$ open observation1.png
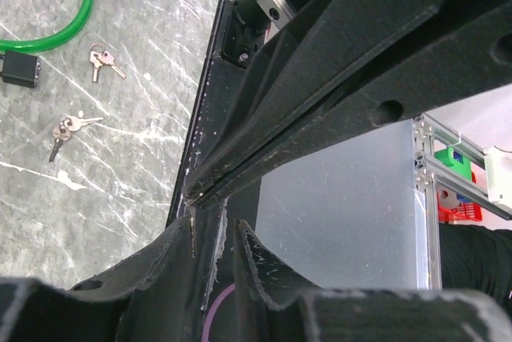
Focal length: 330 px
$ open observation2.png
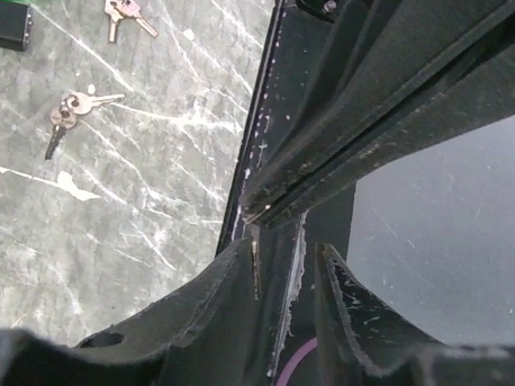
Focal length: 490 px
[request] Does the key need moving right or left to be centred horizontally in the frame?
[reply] right
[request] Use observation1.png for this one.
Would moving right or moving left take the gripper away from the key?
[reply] right
